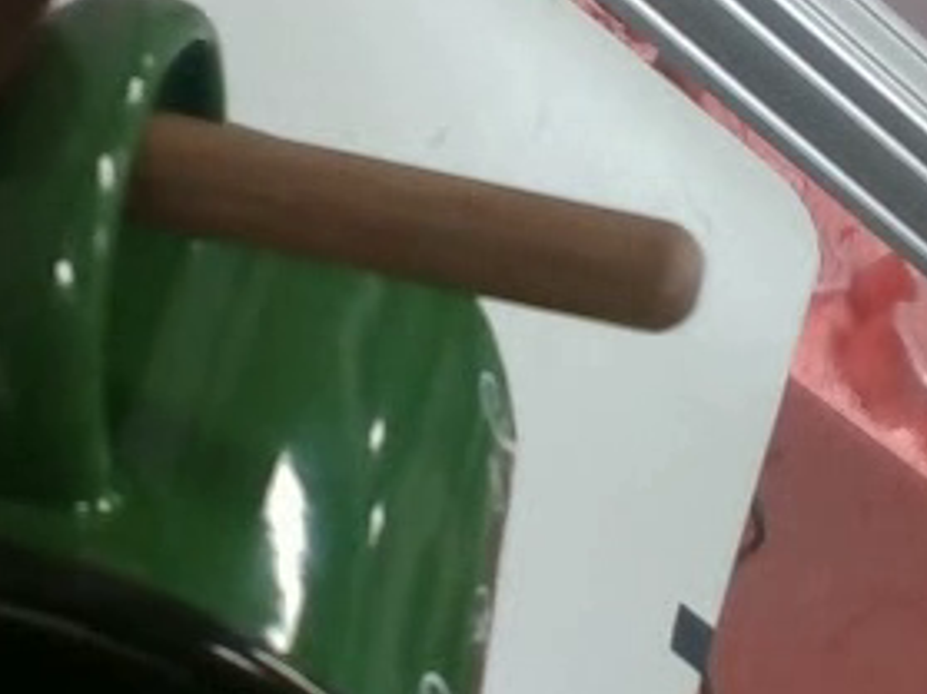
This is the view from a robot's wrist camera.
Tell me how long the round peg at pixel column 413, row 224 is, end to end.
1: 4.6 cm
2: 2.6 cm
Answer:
1
